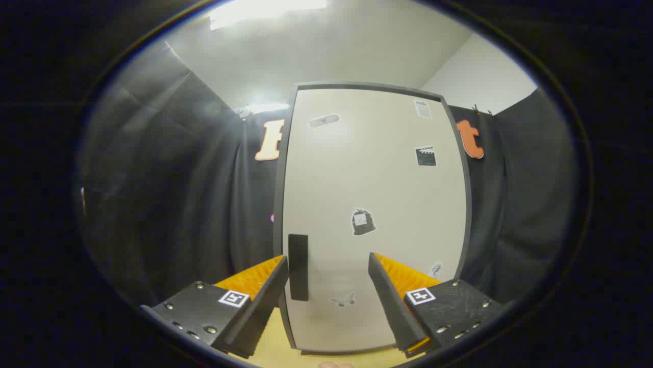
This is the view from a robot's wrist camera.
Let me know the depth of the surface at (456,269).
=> 23.4 cm.
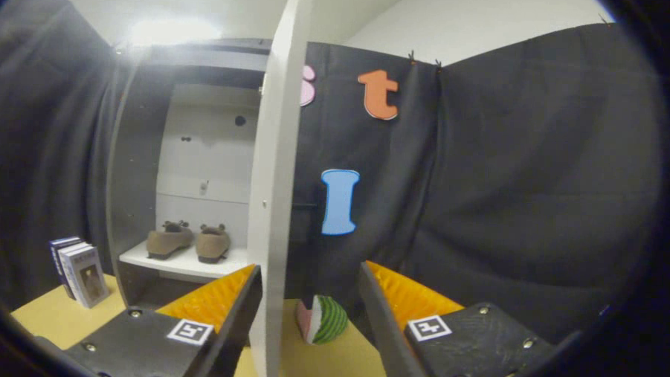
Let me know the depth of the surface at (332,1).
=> 138.3 cm.
